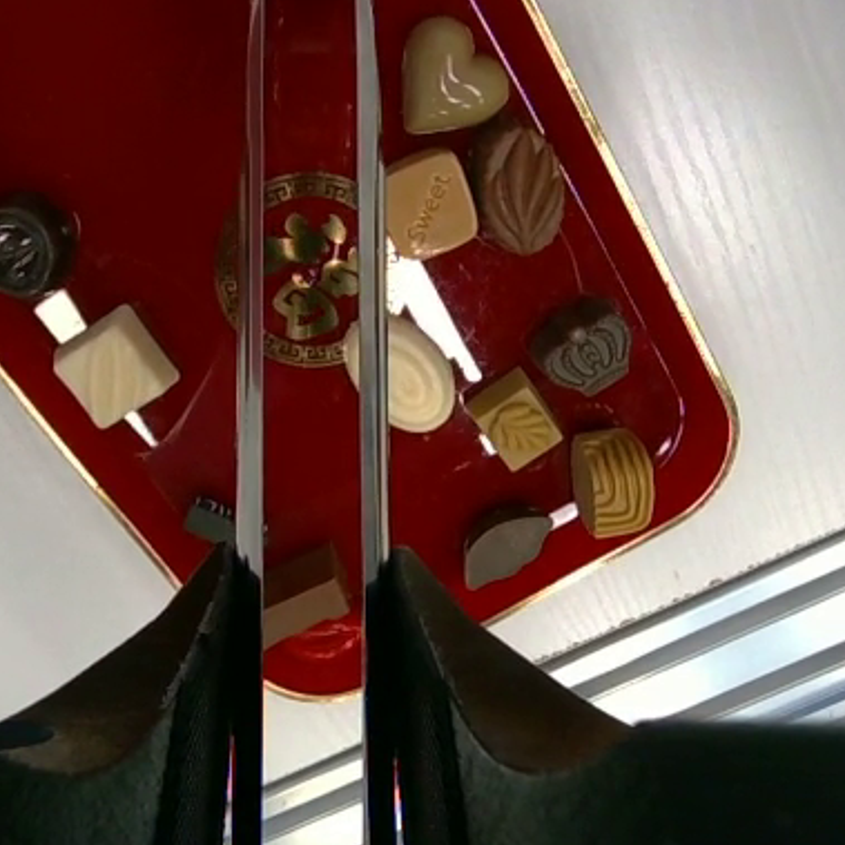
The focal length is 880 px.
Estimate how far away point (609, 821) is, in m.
0.040
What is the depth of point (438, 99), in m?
0.221
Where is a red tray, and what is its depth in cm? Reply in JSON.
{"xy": [90, 45], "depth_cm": 22.4}
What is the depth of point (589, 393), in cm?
24.8
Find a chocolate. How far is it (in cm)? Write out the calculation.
Position in the image: (520, 190)
Endpoints: (508, 123), (532, 252)
Span in the image = sqrt((532 - 508)^2 + (252 - 123)^2) = 131 px
Actual span: about 3.3 cm
Depth = focal length * actual span / span in the image = 880 * 3.3 / 131 = 22.2 cm
